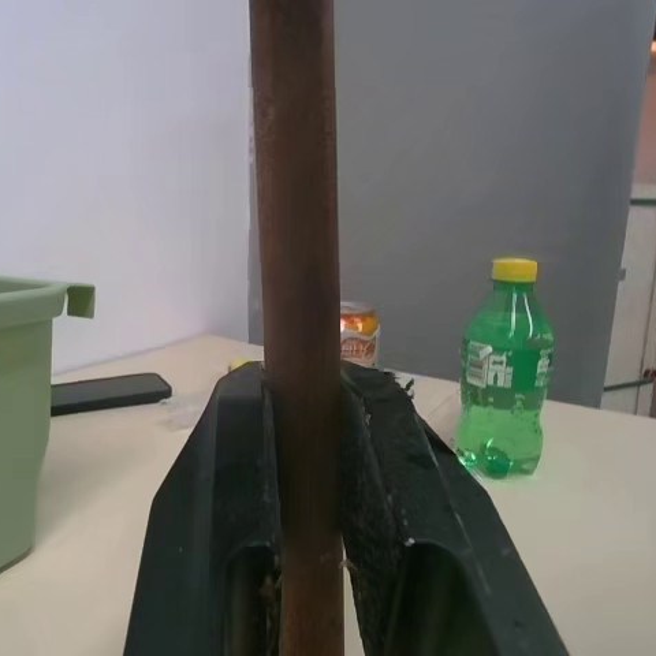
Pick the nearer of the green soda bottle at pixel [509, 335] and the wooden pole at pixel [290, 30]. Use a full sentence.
Checking the green soda bottle at pixel [509, 335] against the wooden pole at pixel [290, 30], the one with less depth is the wooden pole.
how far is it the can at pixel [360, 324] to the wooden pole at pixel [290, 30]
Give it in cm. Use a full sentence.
The distance from the can at pixel [360, 324] to the wooden pole at pixel [290, 30] is 38.4 centimetres.
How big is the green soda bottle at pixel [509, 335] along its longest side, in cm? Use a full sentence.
The span of the green soda bottle at pixel [509, 335] along its longest direction is 15.8 centimetres.
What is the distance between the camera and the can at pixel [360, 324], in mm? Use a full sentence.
The estimated depth of the can at pixel [360, 324] from the camera is 447 millimetres.
